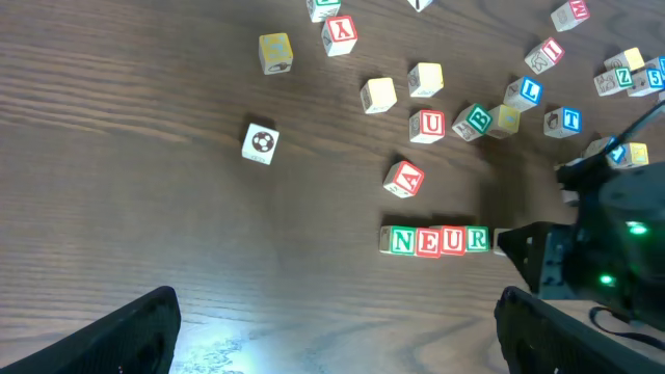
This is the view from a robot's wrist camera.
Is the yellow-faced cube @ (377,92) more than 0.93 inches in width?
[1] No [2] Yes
2
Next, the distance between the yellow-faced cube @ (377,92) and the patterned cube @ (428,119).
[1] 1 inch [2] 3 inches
2
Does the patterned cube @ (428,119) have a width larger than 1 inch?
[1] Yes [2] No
1
